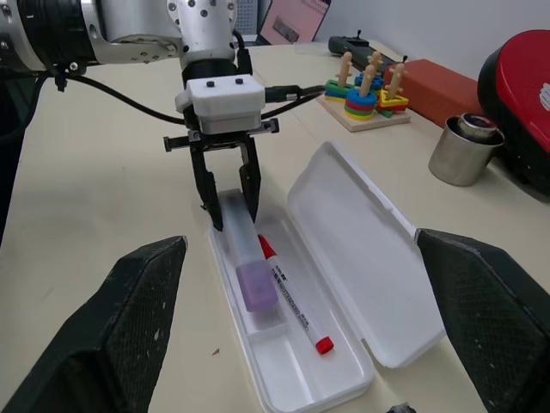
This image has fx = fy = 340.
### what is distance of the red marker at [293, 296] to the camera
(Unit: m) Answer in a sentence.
In camera coordinates, the red marker at [293, 296] has a depth of 0.297 m.

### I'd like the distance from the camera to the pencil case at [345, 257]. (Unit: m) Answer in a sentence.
The pencil case at [345, 257] sits 0.301 m from the camera.

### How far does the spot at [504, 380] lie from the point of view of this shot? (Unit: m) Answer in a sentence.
The image puts the spot at [504, 380] at a depth of 0.065 m.

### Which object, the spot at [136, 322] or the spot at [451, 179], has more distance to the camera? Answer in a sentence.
For the spot at [136, 322] versus the spot at [451, 179], the deeper object is the spot at [451, 179].

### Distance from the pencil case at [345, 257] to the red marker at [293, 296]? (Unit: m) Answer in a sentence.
From the red marker at [293, 296] to the pencil case at [345, 257] it is 0.057 m.

